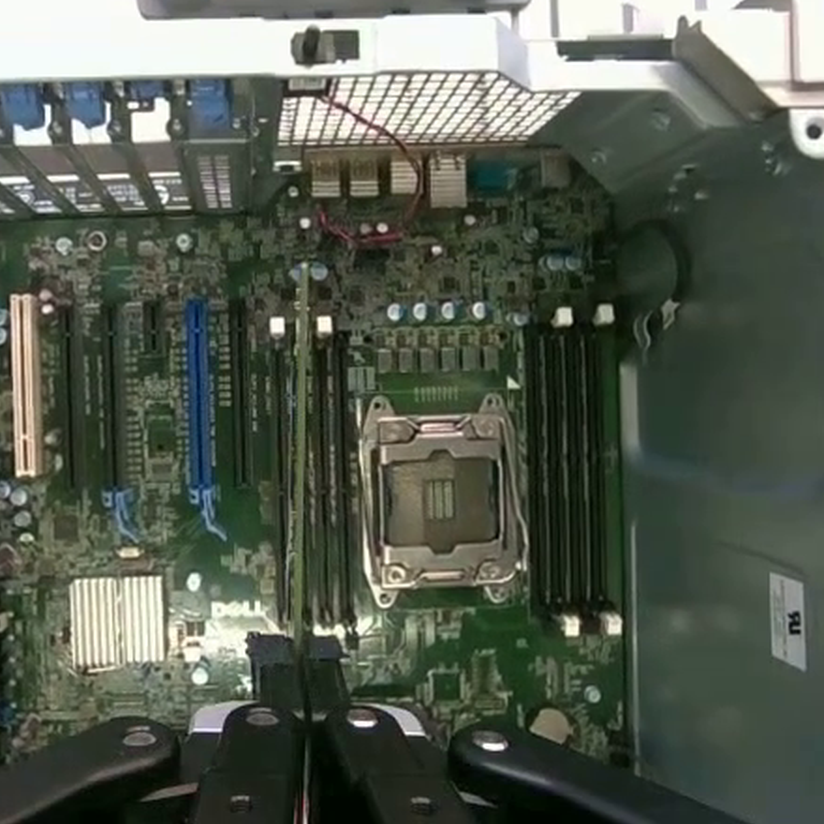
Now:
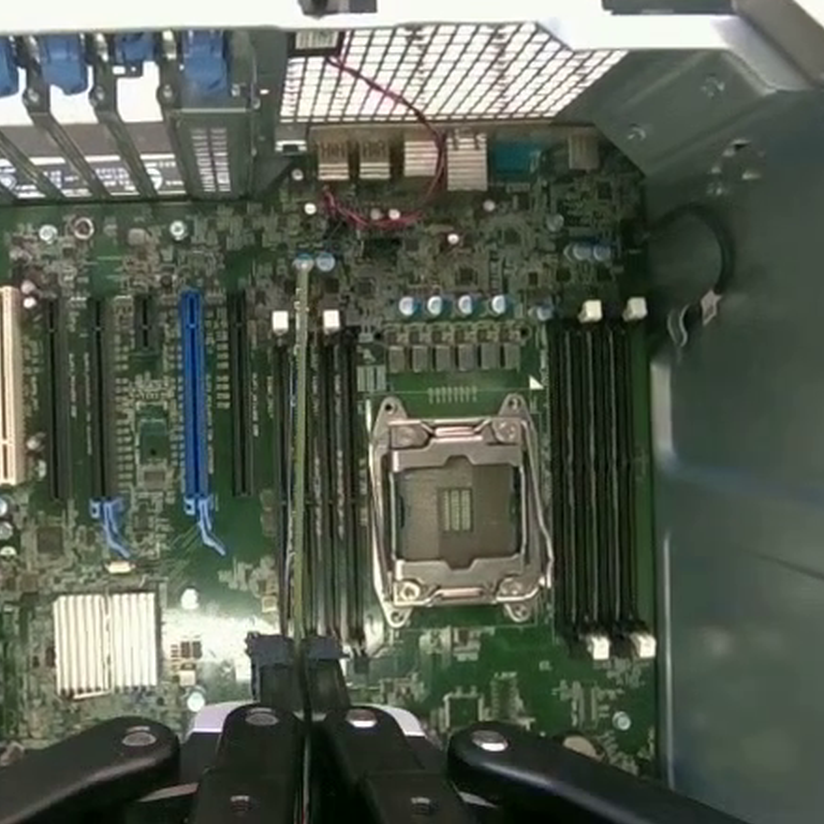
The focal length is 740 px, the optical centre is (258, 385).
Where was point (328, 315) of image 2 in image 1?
[321, 320]
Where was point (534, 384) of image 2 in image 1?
[512, 384]
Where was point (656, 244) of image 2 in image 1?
[622, 255]
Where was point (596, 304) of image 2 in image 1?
[567, 310]
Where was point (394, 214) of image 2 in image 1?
[382, 228]
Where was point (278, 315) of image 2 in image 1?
[275, 320]
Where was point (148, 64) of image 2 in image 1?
[159, 100]
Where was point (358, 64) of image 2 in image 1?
[346, 98]
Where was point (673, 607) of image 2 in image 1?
[639, 589]
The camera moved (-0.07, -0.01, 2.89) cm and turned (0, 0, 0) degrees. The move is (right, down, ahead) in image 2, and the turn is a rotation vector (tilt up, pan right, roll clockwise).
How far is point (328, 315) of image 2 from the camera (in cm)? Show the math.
In image 1: (321, 320)
Lens distortion: small
Without the rotation = (321, 320) rotated by (0, 0, 0) degrees = (321, 320)
Shift in x = 321 − 328 = -7 px, too small to triangulate
Depth ≈ 31.4 cm
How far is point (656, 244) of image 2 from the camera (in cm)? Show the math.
In image 1: (622, 255)
Lens distortion: small
Without the rotation = (622, 255) rotated by (0, 0, 0) degrees = (622, 255)
Shift in x = 622 − 656 = -34 px
Pixels from centre = 622 − 258 = 364 px
Depth = (focal length × move right − pixels from centre × move ahead) ÷ shift = (740 × (-0.07) − 364 × 2.89) ÷ (-34) = (-51.8 − 1051.96) ÷ (-34) = -1103.76 ÷ (-34) = 32.5 cm
